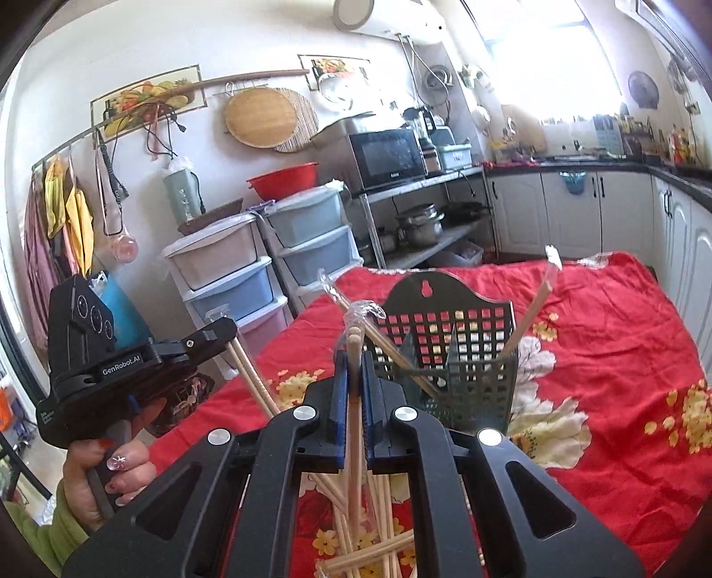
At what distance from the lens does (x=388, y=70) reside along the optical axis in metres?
1.507

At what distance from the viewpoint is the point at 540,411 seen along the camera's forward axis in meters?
0.221

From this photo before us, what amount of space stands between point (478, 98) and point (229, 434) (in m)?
2.653

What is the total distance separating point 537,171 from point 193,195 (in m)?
1.934

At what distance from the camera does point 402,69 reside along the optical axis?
1.578 meters

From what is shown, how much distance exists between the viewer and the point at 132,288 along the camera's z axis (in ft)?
2.838

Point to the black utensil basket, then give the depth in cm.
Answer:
(450, 356), 22.9 cm

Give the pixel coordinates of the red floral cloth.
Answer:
(601, 347)

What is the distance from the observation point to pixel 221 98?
0.950 meters

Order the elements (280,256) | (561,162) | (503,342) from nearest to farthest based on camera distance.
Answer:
1. (503,342)
2. (280,256)
3. (561,162)

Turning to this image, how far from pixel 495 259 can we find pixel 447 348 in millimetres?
1808

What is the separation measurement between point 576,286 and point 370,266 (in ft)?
3.332

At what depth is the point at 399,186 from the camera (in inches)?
45.72

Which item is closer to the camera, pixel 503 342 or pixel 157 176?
pixel 503 342

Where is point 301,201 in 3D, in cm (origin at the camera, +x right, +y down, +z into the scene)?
(-18.3, -32.0, 91.2)

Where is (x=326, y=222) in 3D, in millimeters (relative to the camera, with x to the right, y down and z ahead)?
(-101, -269, 1015)

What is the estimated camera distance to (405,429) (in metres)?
0.075

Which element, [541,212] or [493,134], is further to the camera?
[493,134]

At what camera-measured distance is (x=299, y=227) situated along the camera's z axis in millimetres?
954
